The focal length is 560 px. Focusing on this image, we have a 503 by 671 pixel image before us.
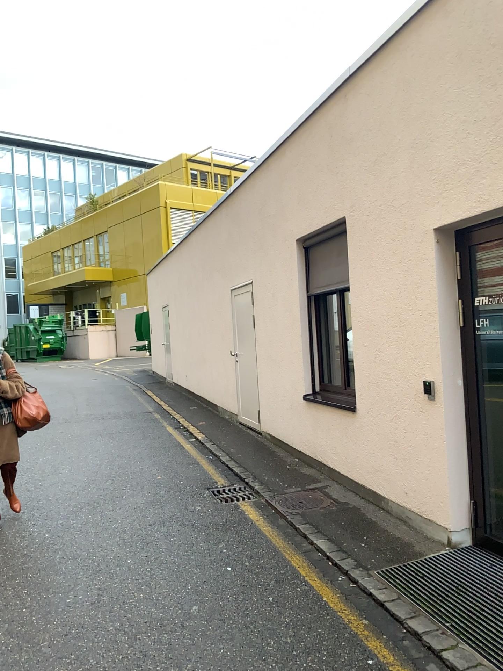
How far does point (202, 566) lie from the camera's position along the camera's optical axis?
3707 millimetres

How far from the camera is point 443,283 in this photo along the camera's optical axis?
3.75 metres

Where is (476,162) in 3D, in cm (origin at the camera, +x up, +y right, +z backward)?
(98, 134, -331)

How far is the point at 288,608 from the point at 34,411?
2.67 meters

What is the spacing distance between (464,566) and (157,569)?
1.98 m

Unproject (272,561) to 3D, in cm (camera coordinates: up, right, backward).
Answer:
(-157, 15, -377)

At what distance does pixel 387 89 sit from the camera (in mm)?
4223

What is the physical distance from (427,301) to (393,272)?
0.49 m

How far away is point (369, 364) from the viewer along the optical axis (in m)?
4.72

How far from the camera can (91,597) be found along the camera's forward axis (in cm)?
332

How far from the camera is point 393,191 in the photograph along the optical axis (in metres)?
4.20

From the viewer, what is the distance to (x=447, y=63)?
3.53 meters

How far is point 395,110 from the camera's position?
4.12 meters

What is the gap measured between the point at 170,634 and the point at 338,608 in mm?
948

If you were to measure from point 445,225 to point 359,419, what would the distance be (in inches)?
80.0

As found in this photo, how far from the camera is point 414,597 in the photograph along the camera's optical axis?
3215mm

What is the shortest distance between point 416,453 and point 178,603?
196cm

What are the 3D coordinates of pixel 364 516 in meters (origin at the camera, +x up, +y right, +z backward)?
(-1.54, 0.93, -4.57)
